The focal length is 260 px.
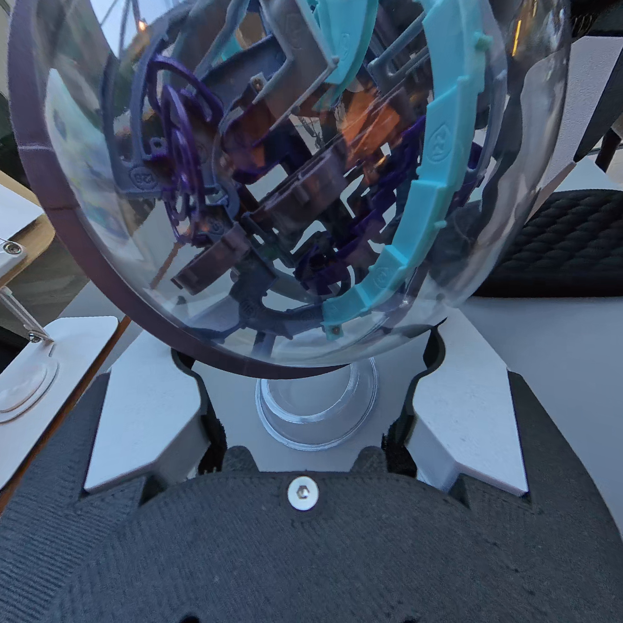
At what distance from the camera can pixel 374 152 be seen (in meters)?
0.067

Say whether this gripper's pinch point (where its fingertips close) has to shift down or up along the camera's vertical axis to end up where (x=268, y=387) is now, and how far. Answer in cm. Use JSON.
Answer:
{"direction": "down", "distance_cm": 8.0}

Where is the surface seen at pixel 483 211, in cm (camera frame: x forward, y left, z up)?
(7.4, -4.9, 2.8)

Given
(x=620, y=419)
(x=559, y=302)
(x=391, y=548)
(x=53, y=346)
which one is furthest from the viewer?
(x=53, y=346)

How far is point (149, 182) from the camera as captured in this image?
65 mm

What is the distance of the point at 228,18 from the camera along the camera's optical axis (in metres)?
0.058

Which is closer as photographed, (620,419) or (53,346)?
(620,419)

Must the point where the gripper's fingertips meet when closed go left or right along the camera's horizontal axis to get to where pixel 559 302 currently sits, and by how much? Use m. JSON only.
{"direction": "right", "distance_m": 0.207}

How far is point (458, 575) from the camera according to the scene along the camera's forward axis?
0.041 m

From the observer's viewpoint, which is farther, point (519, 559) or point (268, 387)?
point (268, 387)

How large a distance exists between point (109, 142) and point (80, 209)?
1.8 centimetres

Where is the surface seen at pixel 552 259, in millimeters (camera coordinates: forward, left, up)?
(221, -204, 44)

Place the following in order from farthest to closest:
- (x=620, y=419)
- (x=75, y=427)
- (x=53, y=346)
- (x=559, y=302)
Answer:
1. (x=53, y=346)
2. (x=559, y=302)
3. (x=620, y=419)
4. (x=75, y=427)

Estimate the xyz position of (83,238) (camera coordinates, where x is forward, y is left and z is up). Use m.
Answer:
(0.068, 0.059, 0.019)

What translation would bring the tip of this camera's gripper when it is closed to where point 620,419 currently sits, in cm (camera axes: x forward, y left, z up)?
(1.0, -19.3, -8.2)

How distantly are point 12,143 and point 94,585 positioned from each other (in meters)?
5.136

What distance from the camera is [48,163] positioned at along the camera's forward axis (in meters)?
0.061

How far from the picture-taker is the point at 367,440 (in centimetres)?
19.6

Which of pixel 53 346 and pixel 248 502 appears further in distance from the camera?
pixel 53 346

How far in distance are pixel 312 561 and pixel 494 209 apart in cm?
9.3

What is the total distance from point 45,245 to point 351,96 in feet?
1.247

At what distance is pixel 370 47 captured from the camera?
0.200 ft

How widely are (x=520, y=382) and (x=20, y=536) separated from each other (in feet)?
0.398

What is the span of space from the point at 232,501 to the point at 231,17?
0.101 metres

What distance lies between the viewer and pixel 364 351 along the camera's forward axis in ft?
0.321

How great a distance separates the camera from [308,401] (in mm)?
226

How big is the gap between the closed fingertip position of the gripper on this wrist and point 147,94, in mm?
106
